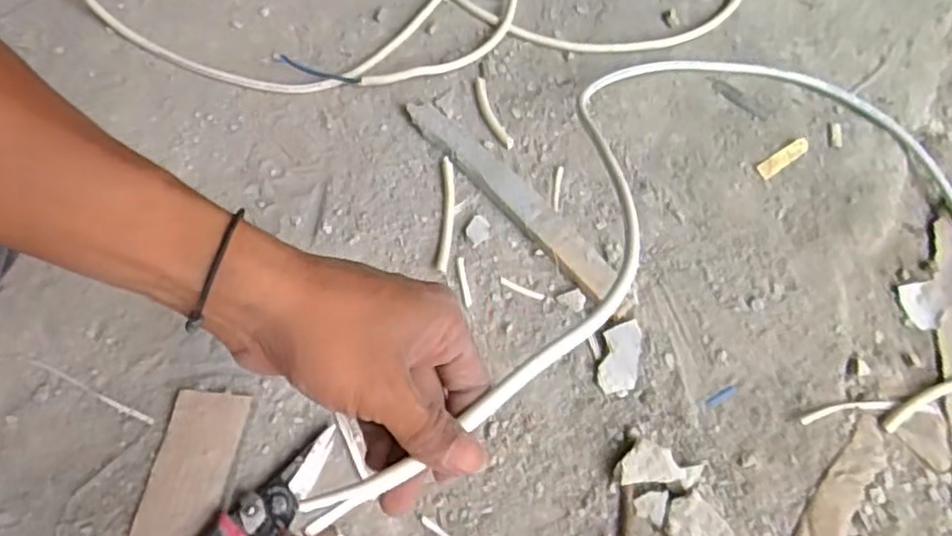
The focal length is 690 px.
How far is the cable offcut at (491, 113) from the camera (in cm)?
66.2
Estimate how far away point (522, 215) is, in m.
0.61
